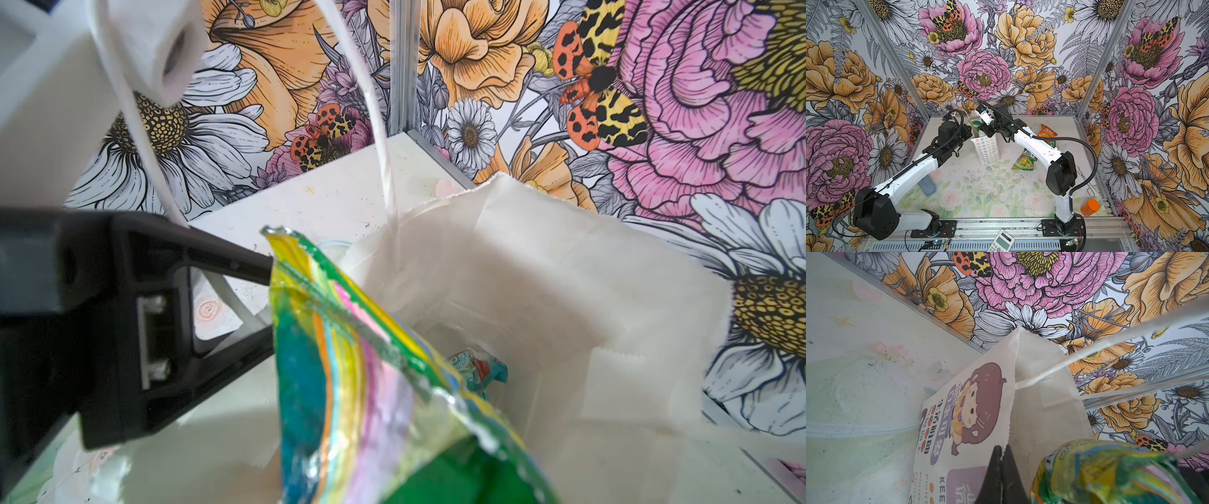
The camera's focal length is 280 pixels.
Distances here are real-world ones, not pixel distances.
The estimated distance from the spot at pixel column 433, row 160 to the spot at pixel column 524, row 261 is 48.2cm.
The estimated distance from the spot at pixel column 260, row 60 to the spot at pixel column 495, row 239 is 48.5cm.
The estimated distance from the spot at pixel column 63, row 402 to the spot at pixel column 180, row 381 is 2.6cm.
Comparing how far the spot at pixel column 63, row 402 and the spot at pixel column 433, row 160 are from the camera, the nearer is the spot at pixel column 63, row 402.
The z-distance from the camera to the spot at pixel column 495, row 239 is 16.5cm.
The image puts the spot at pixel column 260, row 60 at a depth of 44.3cm.
